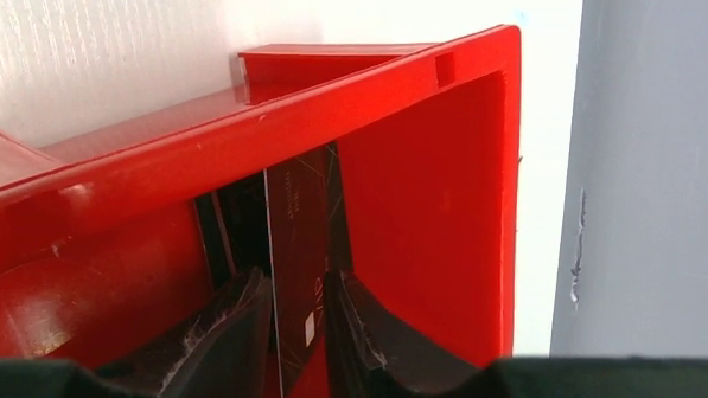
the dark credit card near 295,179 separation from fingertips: 1.2 in
